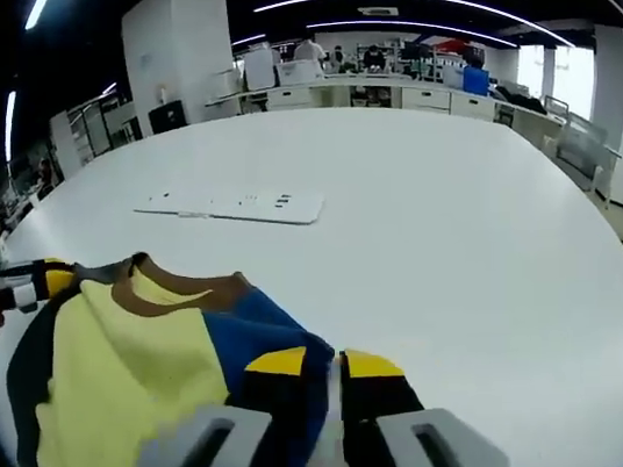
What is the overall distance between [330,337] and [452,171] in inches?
10.48

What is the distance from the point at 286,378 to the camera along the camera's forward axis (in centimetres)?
7.9

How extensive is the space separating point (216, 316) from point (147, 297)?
0.08 meters

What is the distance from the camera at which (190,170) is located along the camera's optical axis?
1.278 feet

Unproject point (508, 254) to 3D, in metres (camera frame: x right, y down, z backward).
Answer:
(0.164, 0.018, -0.157)

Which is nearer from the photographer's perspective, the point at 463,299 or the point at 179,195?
the point at 463,299

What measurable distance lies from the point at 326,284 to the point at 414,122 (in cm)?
47.0

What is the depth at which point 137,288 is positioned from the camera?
16.9 cm

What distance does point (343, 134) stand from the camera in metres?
0.43

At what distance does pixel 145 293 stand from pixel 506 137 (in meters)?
0.69

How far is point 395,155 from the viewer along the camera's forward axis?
0.33 metres

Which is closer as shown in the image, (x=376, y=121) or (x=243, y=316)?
(x=243, y=316)

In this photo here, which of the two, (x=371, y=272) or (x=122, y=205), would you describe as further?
(x=122, y=205)

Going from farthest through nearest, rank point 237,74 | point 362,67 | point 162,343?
point 362,67 → point 237,74 → point 162,343

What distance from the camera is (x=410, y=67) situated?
12.169ft

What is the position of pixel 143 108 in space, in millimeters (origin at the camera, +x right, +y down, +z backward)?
(-1953, -1440, -2076)

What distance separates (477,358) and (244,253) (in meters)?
0.19

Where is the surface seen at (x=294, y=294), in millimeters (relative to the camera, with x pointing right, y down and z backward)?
(-11, 41, -162)

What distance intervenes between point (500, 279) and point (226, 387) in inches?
7.58

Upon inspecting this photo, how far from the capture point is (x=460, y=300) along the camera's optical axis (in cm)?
13.7

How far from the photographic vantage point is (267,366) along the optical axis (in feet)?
0.29

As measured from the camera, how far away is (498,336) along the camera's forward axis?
0.360ft

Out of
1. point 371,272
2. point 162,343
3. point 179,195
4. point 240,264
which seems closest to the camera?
point 162,343
